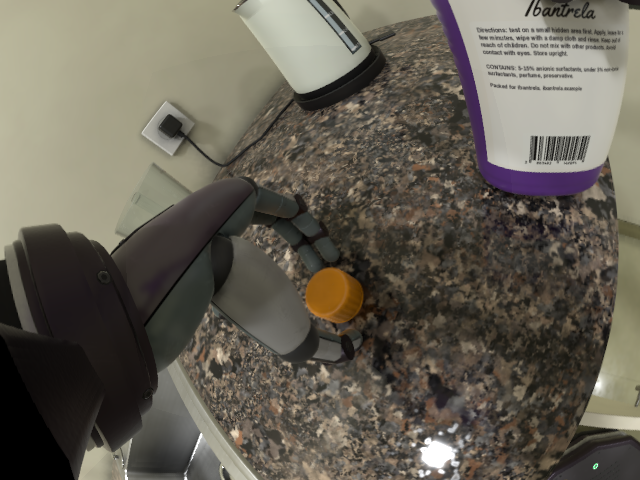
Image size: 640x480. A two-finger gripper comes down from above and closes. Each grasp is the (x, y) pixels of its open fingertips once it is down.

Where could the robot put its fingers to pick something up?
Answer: [[321, 332], [355, 263]]

